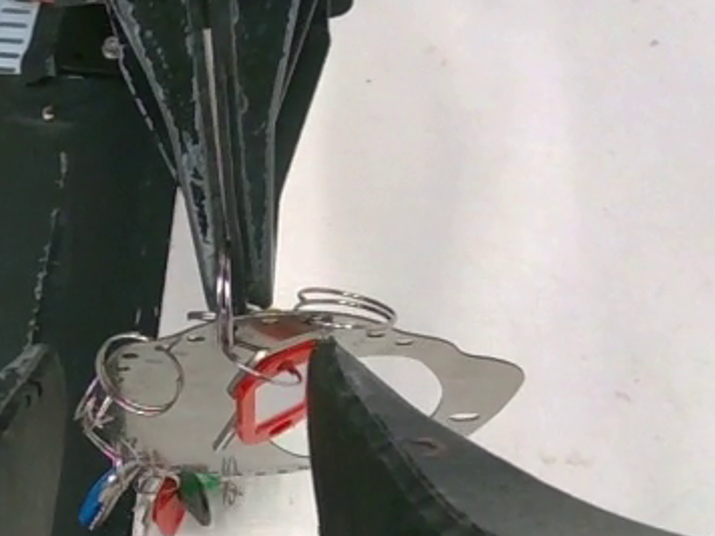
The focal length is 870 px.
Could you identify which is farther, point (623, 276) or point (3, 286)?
point (623, 276)

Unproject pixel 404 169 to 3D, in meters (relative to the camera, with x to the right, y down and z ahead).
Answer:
(0.024, -0.054, 0.492)

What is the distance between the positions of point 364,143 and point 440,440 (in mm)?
402

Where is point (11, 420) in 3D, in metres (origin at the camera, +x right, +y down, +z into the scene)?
(-0.042, 0.019, 0.100)

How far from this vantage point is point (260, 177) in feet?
0.63

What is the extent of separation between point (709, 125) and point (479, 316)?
0.634 ft

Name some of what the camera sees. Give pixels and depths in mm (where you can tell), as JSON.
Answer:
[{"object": "flat silvery plate", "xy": [446, 376]}, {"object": "red-headed key", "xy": [270, 396], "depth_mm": 215}]

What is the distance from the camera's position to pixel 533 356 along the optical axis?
45.5cm

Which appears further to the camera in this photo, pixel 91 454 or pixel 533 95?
pixel 533 95

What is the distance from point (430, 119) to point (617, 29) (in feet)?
0.46

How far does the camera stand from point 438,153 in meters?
0.50

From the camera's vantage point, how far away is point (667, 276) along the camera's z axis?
1.608 ft

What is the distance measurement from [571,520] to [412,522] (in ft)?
0.04

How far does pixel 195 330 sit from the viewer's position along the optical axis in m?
0.20

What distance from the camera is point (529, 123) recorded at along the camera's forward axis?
0.52 meters

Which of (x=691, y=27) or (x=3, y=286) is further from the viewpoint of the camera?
(x=691, y=27)

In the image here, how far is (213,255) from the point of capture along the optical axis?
19.5cm

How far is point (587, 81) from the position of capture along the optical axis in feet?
1.78
